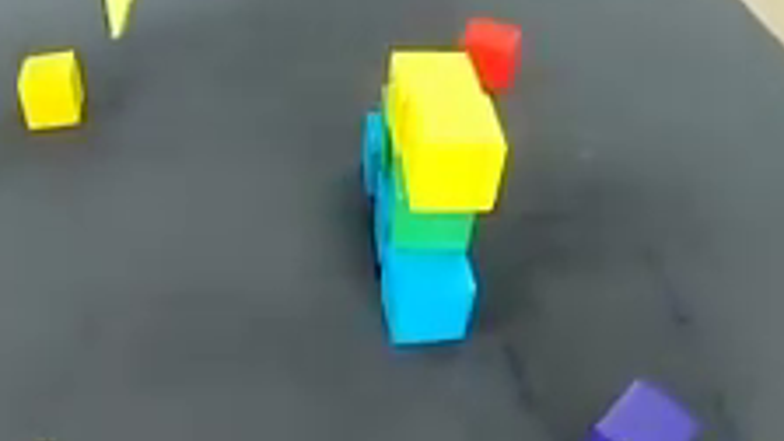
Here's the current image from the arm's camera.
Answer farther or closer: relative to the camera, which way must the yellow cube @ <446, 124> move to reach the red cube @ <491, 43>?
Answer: farther
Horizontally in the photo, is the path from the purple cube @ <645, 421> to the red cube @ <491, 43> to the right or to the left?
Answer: left
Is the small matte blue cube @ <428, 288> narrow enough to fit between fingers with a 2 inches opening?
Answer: Yes.
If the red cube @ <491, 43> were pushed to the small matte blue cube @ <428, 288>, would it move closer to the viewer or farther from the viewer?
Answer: closer
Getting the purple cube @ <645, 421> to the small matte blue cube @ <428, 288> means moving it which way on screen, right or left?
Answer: left
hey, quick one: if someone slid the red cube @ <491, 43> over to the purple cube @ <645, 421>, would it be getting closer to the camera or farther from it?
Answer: closer
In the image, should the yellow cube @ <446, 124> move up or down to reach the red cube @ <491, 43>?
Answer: up
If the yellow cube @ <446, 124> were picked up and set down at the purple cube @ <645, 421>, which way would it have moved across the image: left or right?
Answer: right
